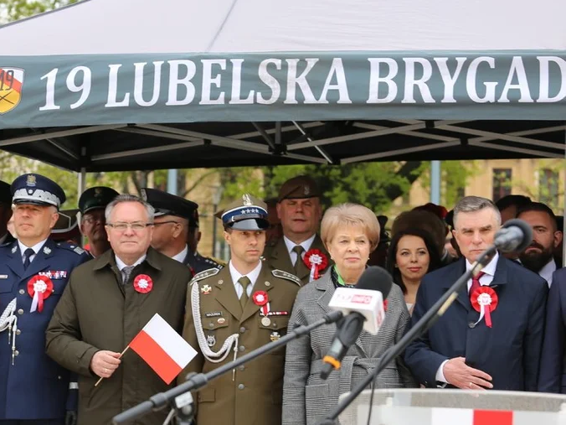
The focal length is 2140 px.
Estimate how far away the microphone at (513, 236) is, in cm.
647.0
